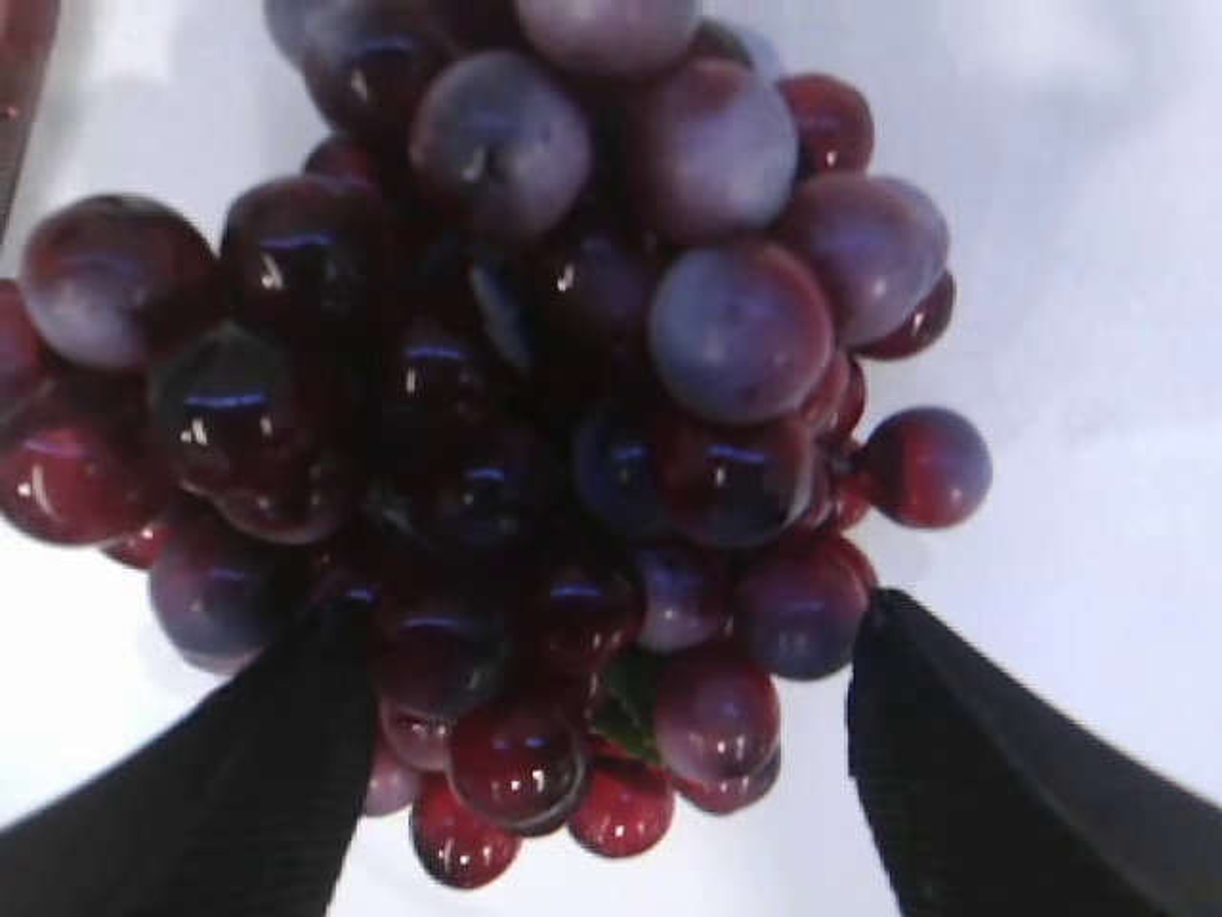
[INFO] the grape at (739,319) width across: 18 millimeters
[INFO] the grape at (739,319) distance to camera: 92 millimeters
